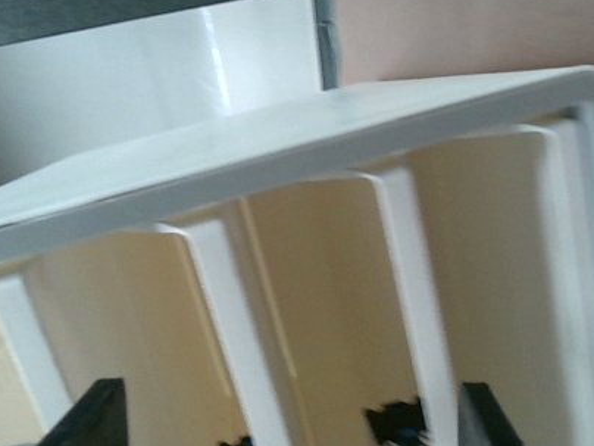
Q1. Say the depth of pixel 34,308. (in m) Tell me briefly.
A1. 0.194 metres.

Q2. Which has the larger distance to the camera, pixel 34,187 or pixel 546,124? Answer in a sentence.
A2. That would be pixel 34,187.

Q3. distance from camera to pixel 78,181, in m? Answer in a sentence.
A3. I'd estimate 0.253 metres.

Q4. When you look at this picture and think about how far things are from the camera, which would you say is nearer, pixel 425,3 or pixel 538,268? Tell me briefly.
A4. Pixel 538,268, by the look of it.

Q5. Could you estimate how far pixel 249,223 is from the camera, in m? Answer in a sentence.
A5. Pixel 249,223 sits about 0.220 metres away.

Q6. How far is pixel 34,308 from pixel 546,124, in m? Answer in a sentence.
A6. My estimate is 0.190 metres.

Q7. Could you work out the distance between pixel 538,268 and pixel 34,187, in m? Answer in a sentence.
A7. They're about 0.238 metres apart.

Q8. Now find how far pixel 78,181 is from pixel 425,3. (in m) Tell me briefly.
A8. Straight line: 0.249 metres.

